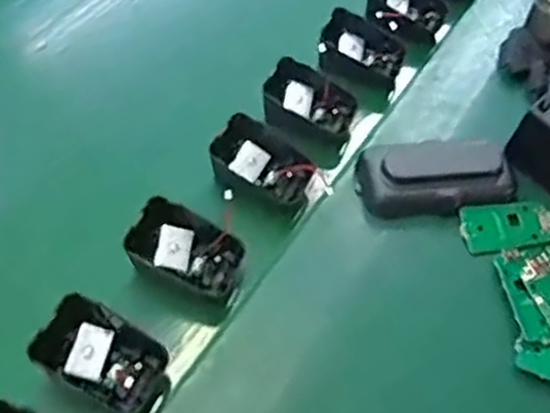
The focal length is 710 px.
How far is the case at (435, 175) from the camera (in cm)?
48.7
